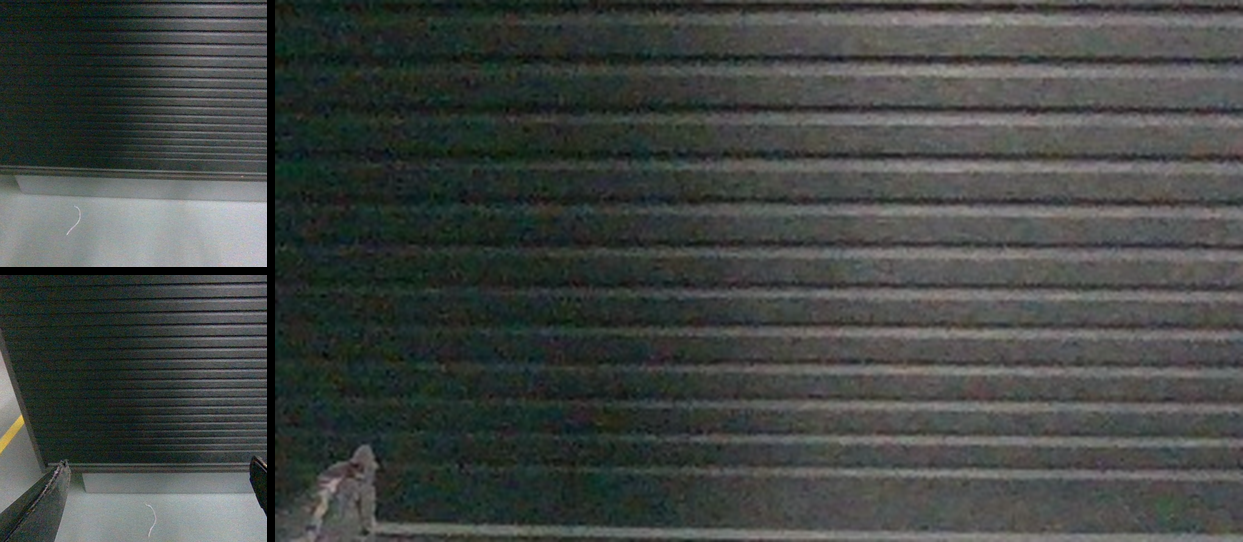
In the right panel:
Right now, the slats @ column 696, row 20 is 14.6 inches from the gripper tips.
